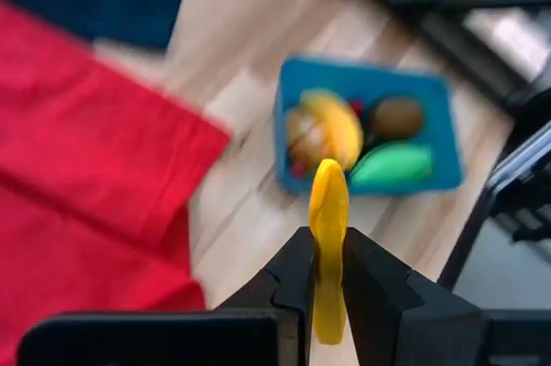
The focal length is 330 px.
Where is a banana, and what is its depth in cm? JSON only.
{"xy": [328, 108], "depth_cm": 33.9}
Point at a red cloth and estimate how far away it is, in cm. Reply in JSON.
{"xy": [93, 153], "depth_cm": 29.7}
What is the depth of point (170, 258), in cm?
29.6
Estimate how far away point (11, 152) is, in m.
0.266
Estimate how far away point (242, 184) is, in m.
0.336
